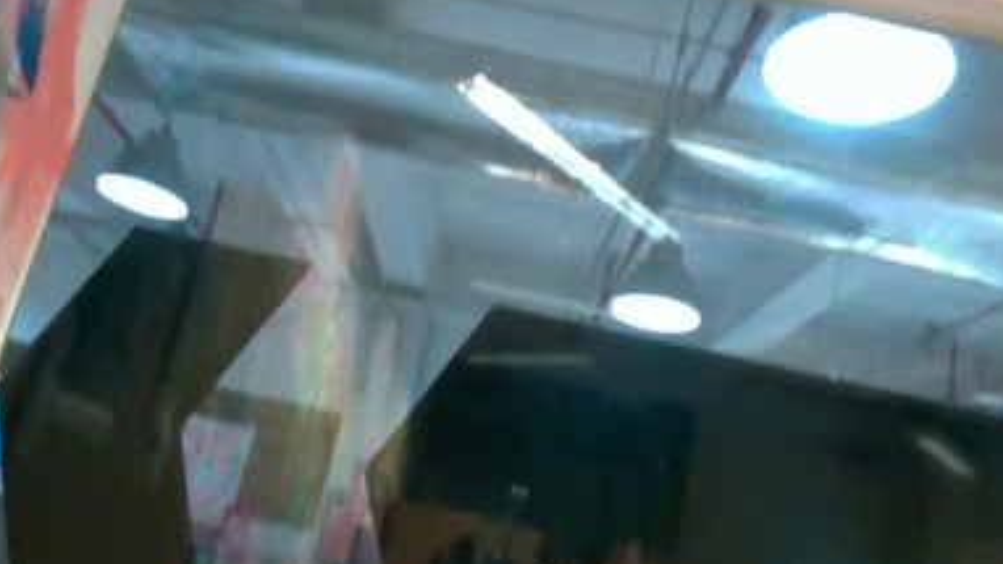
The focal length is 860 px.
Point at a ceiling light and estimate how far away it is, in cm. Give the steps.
Position in the image: (862, 72)
Edges: (768, 54), (946, 90)
Apparent size = sqrt((946 - 768)^2 + (90 - 54)^2) = 182 px
True size: about 21.8 cm
Depth = focal length * true size / apparent size = 860 * 21.8 / 182 = 103.0 cm
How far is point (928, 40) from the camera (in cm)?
101.9
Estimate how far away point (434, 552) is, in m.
0.905
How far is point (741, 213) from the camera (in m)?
0.992
